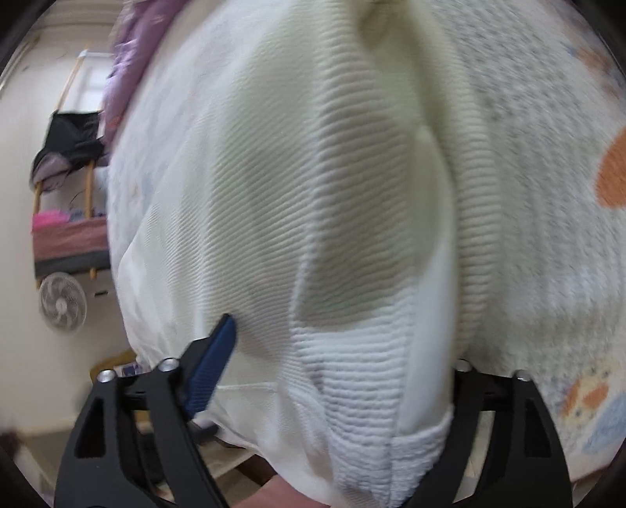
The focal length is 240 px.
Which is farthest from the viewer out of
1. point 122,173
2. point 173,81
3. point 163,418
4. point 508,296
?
point 122,173

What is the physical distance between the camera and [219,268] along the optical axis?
120 mm

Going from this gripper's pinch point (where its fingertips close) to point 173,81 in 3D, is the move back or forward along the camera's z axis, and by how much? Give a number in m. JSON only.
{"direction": "forward", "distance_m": 0.142}

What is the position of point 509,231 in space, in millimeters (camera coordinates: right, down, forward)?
(85, -10, 79)

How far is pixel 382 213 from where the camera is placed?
65 millimetres

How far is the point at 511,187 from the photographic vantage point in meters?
0.075

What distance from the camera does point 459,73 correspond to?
0.074 metres

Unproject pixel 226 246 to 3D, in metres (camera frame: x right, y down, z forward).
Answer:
(-0.042, -0.004, 0.112)

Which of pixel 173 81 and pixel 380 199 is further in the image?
pixel 173 81

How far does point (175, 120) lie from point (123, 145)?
23.43 inches

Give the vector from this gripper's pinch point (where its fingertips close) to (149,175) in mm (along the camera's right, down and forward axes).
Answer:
(-288, -175, 207)

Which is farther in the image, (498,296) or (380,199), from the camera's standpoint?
(498,296)

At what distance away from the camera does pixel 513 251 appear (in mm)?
79

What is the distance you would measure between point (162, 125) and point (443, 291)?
0.426m

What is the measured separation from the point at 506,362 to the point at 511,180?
0.086 metres

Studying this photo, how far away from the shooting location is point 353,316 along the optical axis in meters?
0.074

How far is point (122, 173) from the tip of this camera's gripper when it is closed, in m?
0.803

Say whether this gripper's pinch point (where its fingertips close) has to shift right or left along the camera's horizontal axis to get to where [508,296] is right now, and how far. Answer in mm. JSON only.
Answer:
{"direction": "right", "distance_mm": 87}

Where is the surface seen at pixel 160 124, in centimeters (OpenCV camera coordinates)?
(-25.6, -21.7, 30.2)

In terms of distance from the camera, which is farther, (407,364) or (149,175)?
(149,175)

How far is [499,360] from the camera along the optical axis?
0.083 m

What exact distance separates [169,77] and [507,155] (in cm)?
49.0

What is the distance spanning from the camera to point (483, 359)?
89mm

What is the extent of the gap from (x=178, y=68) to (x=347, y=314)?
453mm

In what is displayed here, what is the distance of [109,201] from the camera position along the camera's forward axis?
76.6 centimetres

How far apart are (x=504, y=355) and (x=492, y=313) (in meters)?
0.024

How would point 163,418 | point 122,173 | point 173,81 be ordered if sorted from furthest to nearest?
point 122,173
point 173,81
point 163,418
